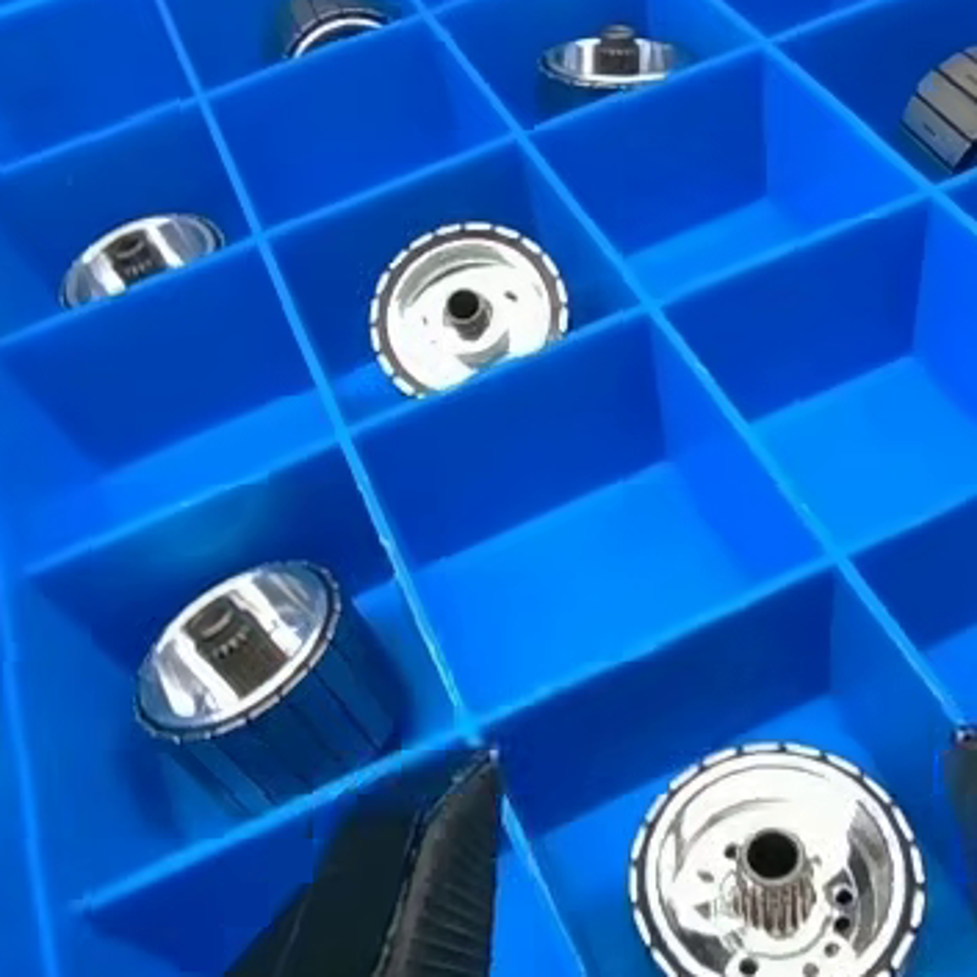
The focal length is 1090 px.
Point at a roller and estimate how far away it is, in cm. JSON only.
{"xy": [773, 900], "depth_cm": 13.1}
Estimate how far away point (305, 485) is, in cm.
16.6
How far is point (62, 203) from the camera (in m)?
0.22
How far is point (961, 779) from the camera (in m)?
0.11
